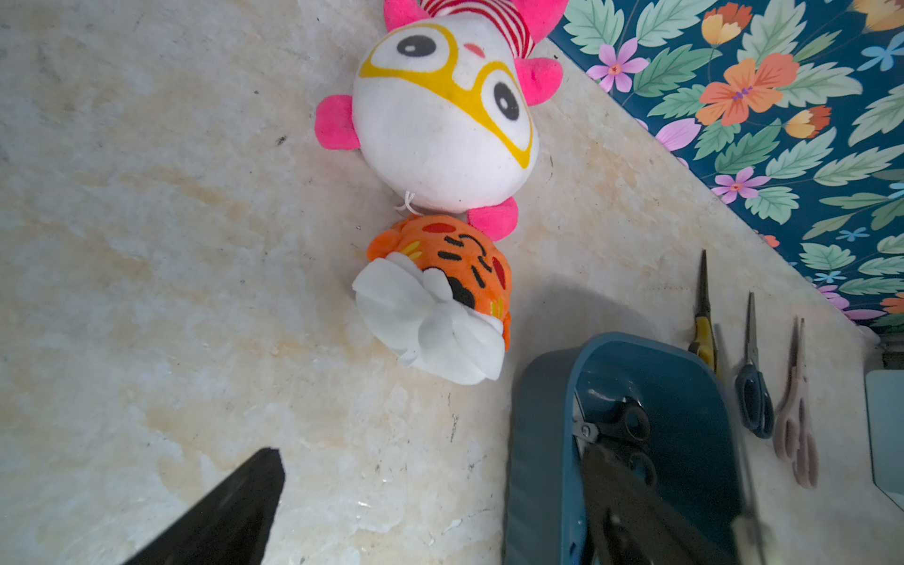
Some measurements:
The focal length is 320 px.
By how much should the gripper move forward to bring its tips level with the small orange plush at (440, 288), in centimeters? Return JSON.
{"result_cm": 7.8}
